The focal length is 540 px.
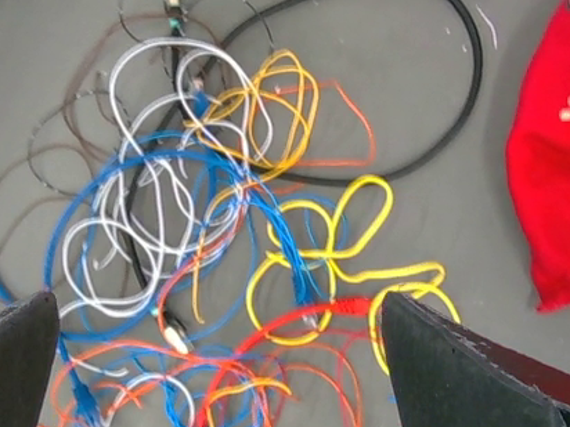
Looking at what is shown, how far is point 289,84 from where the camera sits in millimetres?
475

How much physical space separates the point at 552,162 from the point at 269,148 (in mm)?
211

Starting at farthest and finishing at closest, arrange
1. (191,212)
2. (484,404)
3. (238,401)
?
(191,212) > (238,401) > (484,404)

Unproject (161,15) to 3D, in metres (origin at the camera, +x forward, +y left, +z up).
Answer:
(0.508, 0.118, 0.187)

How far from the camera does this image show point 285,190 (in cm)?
45.0

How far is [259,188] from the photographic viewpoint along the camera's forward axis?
45.1 centimetres

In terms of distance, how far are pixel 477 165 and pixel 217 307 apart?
233mm

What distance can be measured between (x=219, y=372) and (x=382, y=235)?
165 mm

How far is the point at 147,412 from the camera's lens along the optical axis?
1.376ft

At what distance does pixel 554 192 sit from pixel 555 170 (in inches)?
0.61

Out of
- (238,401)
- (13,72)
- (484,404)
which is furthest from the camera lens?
(13,72)

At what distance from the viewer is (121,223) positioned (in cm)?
46.4

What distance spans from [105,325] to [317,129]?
0.243 meters

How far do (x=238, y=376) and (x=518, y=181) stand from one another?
247mm

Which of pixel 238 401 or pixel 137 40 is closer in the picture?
pixel 238 401

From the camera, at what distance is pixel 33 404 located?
0.123 m

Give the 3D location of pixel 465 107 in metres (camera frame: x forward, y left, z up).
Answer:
(0.448, -0.142, 0.084)

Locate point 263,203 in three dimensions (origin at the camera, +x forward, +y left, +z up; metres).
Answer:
(0.422, 0.017, 0.007)

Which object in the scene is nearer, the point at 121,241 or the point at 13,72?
the point at 121,241

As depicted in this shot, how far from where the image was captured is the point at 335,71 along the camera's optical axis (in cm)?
47.3

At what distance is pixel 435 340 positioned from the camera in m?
0.114

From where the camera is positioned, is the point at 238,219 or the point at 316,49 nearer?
the point at 238,219

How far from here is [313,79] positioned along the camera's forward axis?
472 millimetres
